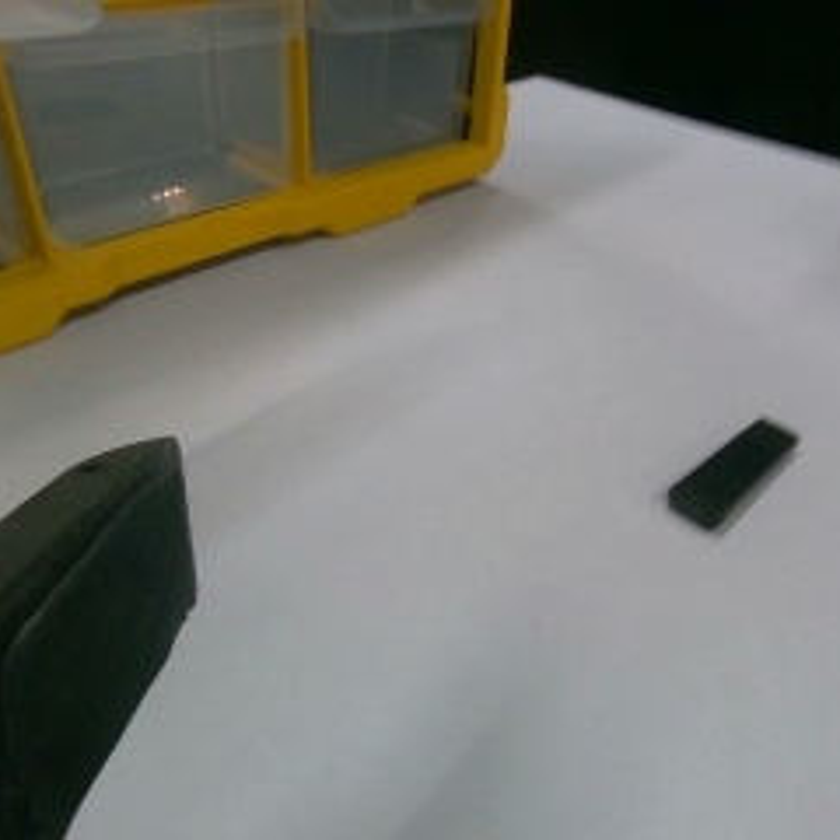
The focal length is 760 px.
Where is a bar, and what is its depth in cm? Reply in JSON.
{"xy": [733, 474], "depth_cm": 25.5}
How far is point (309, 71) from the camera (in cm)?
32.9
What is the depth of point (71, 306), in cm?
28.6
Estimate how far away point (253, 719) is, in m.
0.175
